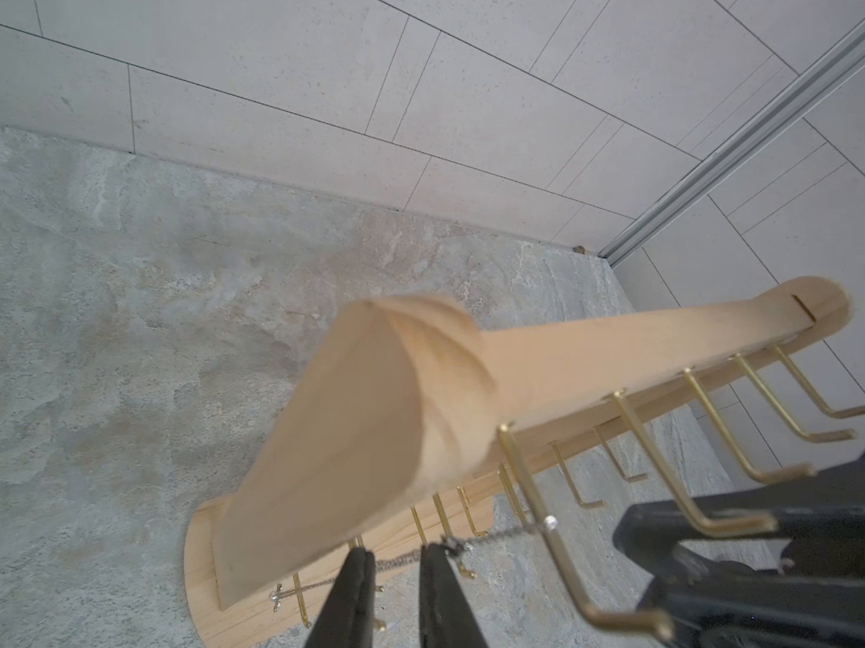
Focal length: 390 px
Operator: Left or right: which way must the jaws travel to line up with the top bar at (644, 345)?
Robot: right
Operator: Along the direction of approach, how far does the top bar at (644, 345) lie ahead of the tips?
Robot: 2.2 cm
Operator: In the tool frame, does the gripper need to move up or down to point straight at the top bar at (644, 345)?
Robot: up
